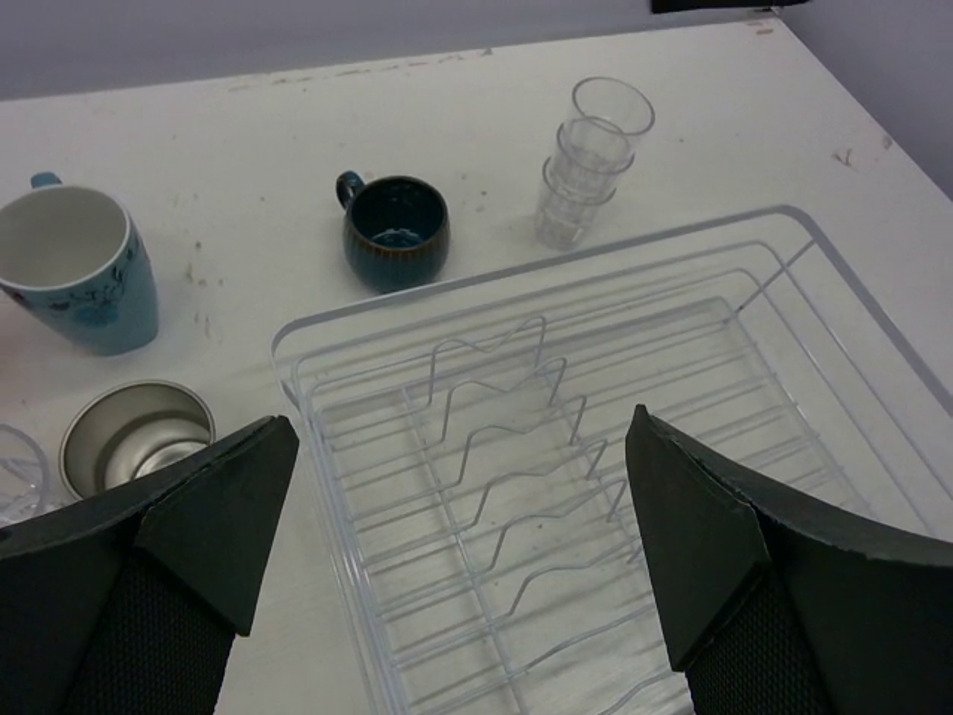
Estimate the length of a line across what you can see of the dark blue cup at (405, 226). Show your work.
Actual size ≈ 8.2 cm
Edge pixels: (343, 235), (447, 220)
Size in pixels = √((447 − 343)² + (235 − 220)²) = 105 px
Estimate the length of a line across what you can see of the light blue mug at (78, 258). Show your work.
Actual size ≈ 9.7 cm
Edge pixels: (78, 186), (78, 343)
Size in pixels = 343 − 186 = 157 px
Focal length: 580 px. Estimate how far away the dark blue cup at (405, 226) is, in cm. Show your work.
Depth = focal length × actual size / size in pixels = 580 × 8.2 / 105 = 45.3 cm
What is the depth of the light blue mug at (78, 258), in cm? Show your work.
Depth = focal length × actual size / size in pixels = 580 × 9.7 / 157 = 35.8 cm
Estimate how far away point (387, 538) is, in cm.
38.5
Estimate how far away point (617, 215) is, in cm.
56.1
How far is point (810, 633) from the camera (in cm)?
7.4
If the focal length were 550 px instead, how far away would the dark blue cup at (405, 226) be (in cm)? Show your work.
Depth = focal length × actual size / size in pixels = 550 × 8.2 / 105 = 43.0 cm
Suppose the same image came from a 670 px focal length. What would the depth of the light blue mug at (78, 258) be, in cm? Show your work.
Depth = focal length × actual size / size in pixels = 670 × 9.7 / 157 = 41.4 cm
